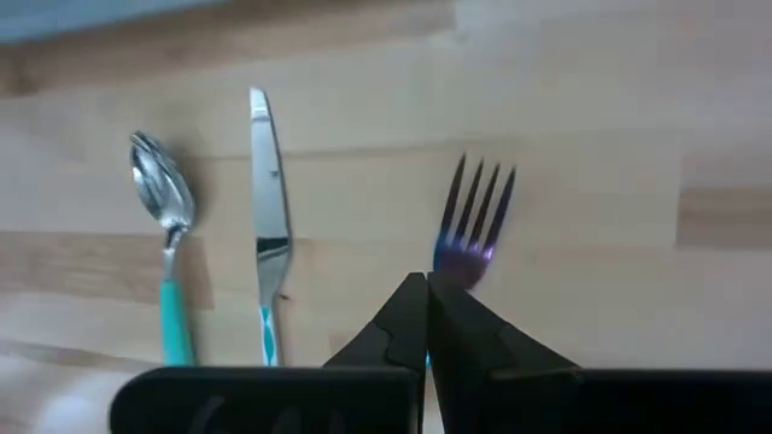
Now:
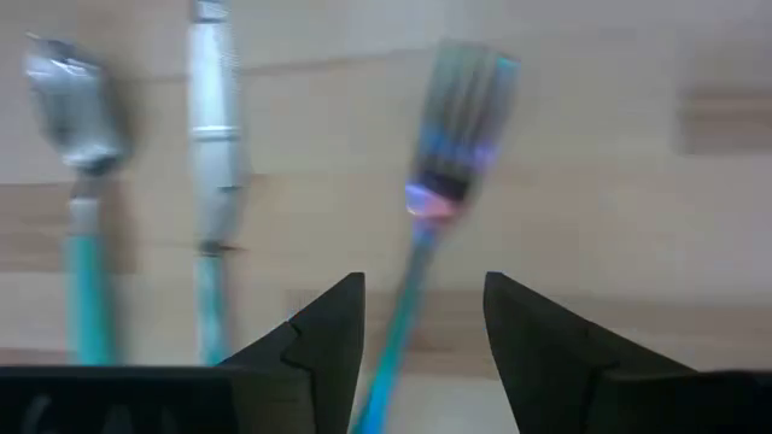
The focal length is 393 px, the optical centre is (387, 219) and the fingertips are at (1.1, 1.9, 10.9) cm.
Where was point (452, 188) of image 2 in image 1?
[470, 262]
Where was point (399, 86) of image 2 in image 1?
[425, 174]
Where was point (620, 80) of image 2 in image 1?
[621, 178]
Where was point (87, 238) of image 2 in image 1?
[171, 283]
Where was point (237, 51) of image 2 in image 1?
[283, 143]
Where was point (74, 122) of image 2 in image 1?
[163, 201]
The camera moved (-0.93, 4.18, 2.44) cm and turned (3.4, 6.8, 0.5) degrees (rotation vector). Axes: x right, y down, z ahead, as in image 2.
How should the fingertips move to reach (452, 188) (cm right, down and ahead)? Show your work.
Match in image 1: (470, 262)
Lens distortion: small
Corrected for the turn = (470, 262) rotated by (-3.4, -6.8, -0.5) degrees = (423, 284)
Parallax in y = 284 - 188 = 96 px
Pixels from centre = 284 - 219 = 65 px
Depth = (focal length × move down - pixels from centre × move ahead) / parallax = (393 × 4.18 - 65 × 2.44) / 96 = (1642.74 - 158.6) / 96 = 1484.14 / 96 = 15.5 cm
Right of the camera = (x - centre x) × depth / focal length = (452 - 387) × 15.5 / 393 = 2.6 cm
Down from the camera = (y - centre y) × depth / focal length = (188 - 219) × 15.5 / 393 = -1.2 cm
From the fingertips = (right, down, depth) - fingertips = (2.6, -1.2, 15.5) - (1.1, 1.9, 10.9) = (1.5, -3.1, 4.6) cm
Is that point where the fingertips would close? no
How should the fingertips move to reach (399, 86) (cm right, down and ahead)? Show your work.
Match in image 1: (425, 174)
Lens distortion: small
Corrected for the turn = (425, 174) rotated by (-3.4, -6.8, -0.5) degrees = (378, 198)
Parallax in y = 198 - 86 = 112 px
Pixels from centre = 198 - 219 = -21 px
Depth = (focal length × move down - pixels from centre × move ahead) / parallax = (393 × 4.18 - (-21) × 2.44) / 112 = (1642.74 - (-51.24)) / 112 = 1693.98 / 112 = 15.1 cm
Right of the camera = (x - centre x) × depth / focal length = (399 - 387) × 15.1 / 393 = 0.5 cm
Down from the camera = (y - centre y) × depth / focal length = (86 - 219) × 15.1 / 393 = -5.1 cm
From the fingertips = (right, down, depth) - fingertips = (0.5, -5.1, 15.1) - (1.1, 1.9, 10.9) = (-0.6, -7.0, 4.2) cm
Is that point where the fingertips would close? no
